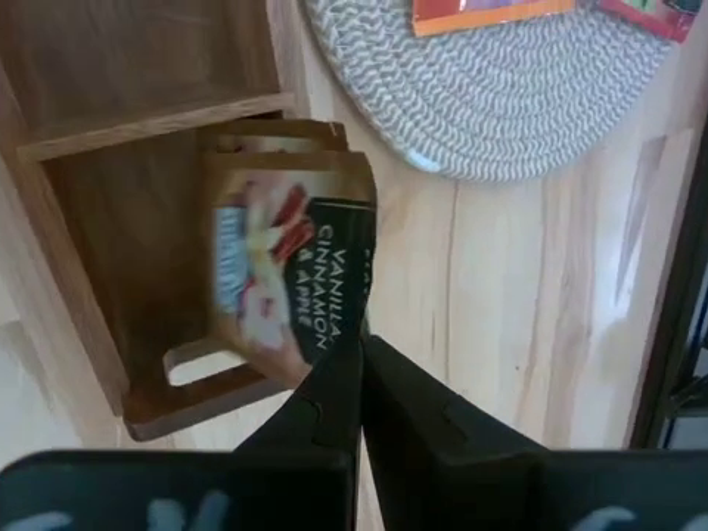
What's the depth of the round woven mat @ column 518, row 89 in this frame? Roughly is fine. 21 centimetres
What's the depth of the spot at pixel column 137, row 136 in this frame? Roughly is fine. 12 centimetres
What's the depth of the spot at pixel column 191, row 387 in this frame? Roughly is fine. 14 centimetres
What's the depth of the spot at pixel column 422, row 123 in this frame? Roughly is fine. 20 centimetres
